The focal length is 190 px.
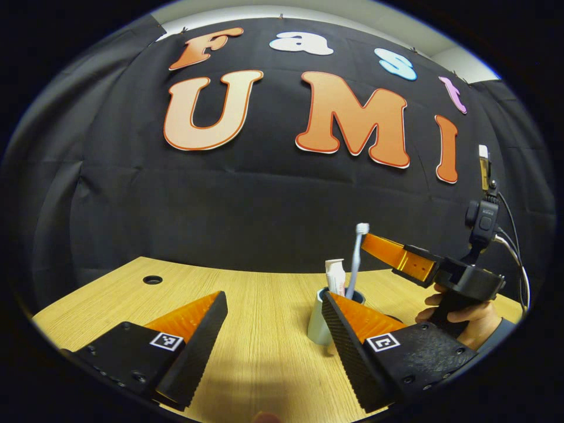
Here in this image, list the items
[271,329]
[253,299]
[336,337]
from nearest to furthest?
1. [336,337]
2. [271,329]
3. [253,299]

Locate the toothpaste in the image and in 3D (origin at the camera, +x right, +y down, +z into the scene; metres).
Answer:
(335, 275), at (0.088, 0.116, 0.280)

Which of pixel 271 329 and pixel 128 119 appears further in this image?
pixel 128 119

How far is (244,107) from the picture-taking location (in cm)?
45.4

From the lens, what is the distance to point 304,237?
549 millimetres

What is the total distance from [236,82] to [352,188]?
0.518m

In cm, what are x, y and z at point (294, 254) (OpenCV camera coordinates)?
(3.9, 14.9, 55.7)

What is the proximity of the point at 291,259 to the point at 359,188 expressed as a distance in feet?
1.056

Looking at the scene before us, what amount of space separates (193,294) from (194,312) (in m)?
0.357

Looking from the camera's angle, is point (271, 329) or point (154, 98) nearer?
point (271, 329)

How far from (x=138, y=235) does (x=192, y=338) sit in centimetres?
62.6

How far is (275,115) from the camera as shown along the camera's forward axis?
46.7 cm

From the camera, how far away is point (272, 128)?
475 mm

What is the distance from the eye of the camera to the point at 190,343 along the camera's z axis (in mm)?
62

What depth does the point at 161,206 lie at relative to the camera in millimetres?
497

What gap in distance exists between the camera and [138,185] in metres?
0.477

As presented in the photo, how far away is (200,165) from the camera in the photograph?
48.7 cm

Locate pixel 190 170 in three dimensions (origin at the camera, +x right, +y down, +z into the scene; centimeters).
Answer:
(-26.3, -13.6, 48.8)

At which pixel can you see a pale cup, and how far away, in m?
(318,326), 0.255 m

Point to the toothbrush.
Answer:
(356, 258)
